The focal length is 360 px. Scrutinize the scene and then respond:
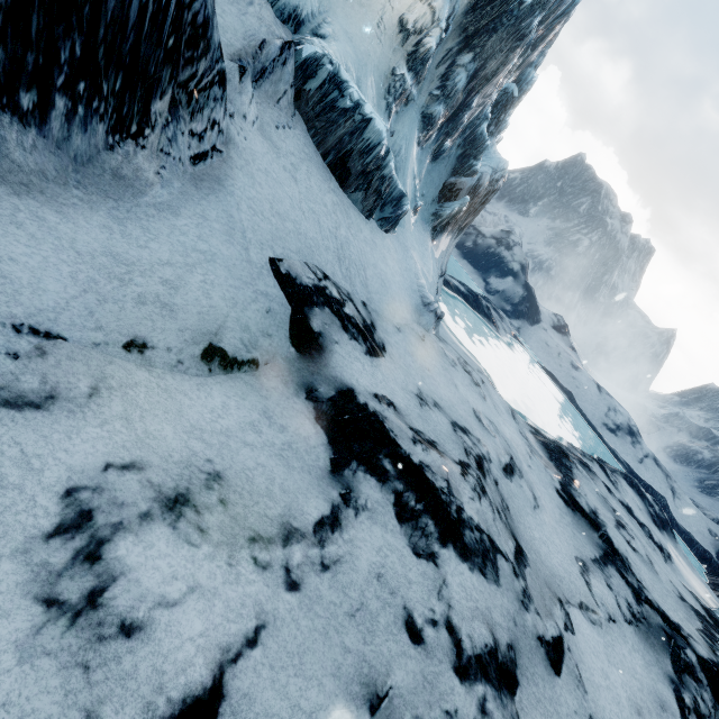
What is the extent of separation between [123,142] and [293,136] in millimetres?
3993

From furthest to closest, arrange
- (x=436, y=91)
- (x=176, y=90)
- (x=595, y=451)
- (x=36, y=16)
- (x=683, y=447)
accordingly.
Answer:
(x=683, y=447), (x=595, y=451), (x=436, y=91), (x=176, y=90), (x=36, y=16)

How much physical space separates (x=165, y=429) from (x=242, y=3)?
7.48m

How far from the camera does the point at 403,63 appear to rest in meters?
9.88

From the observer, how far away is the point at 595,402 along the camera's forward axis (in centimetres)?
3612

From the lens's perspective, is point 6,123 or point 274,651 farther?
point 6,123

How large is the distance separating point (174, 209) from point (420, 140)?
1045 centimetres

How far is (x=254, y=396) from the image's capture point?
3953 mm

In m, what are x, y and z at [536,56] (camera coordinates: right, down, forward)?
(7.61, -13.03, 15.47)

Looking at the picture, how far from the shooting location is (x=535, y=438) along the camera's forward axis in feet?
40.8

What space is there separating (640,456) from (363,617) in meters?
42.0

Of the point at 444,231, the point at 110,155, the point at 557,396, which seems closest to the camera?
the point at 110,155

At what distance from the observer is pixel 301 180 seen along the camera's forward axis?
6824 millimetres

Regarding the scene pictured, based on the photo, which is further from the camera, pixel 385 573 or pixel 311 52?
pixel 311 52

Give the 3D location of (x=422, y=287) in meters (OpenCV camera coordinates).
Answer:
(1.95, -2.23, 11.07)

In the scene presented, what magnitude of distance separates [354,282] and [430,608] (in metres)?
5.71

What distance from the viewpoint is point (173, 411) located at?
316 cm

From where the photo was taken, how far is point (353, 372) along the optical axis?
5.33 meters

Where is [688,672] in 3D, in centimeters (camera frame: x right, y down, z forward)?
(658, 627, 720)

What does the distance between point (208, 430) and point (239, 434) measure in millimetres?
315

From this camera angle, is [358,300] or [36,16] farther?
[358,300]

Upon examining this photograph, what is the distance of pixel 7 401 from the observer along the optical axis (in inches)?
92.5

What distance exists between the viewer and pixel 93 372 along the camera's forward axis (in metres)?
2.85
